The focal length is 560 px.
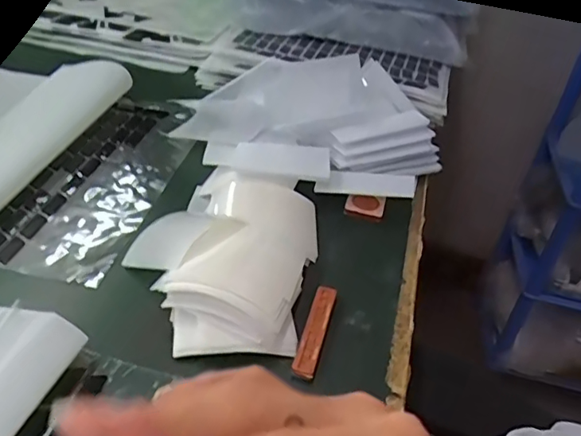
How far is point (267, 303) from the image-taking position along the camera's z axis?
315mm

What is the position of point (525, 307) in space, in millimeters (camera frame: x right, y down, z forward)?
(456, 174, 1078)

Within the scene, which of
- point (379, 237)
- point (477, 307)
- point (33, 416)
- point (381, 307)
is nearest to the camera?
point (33, 416)

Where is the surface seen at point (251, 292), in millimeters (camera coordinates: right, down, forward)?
(-22, 43, 317)

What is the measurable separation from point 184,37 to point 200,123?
170 mm

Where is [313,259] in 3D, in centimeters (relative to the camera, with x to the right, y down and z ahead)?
(1.6, 2.9, 38.0)

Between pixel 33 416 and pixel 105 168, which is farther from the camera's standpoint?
pixel 105 168

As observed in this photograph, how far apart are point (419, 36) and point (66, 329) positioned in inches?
19.14

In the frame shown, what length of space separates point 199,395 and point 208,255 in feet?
0.608

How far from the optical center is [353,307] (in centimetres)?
34.9

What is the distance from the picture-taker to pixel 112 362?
11.88 inches

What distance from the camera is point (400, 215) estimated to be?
0.421 m

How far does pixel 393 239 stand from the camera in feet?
1.329

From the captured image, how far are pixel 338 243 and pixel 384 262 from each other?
0.034 m

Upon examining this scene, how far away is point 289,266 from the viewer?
35.9cm

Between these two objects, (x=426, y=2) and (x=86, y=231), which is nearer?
(x=86, y=231)

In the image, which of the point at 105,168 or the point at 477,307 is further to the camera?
the point at 477,307

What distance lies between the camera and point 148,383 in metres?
0.297

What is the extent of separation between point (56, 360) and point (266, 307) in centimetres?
11.3

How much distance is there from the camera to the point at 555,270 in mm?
1019

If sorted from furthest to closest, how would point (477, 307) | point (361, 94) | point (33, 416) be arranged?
point (477, 307) > point (361, 94) > point (33, 416)

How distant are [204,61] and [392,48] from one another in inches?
8.47

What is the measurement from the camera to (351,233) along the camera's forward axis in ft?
1.336
